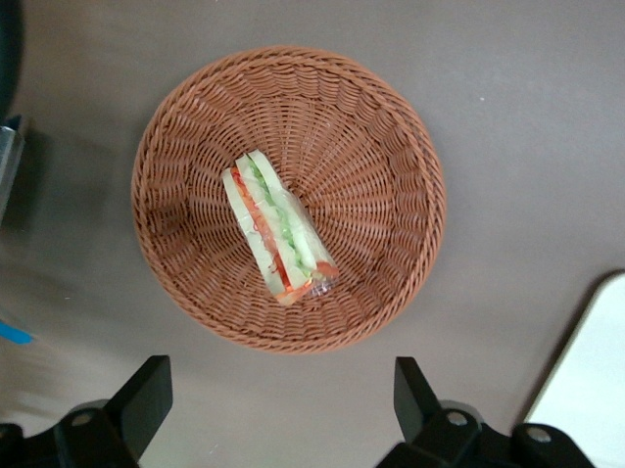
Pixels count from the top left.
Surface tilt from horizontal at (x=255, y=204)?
49°
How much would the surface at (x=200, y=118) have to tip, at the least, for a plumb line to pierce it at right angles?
61°
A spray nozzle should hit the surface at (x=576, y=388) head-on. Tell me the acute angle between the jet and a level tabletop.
88°
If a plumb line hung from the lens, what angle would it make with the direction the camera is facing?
18°
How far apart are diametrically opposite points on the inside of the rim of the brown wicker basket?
0.27 m
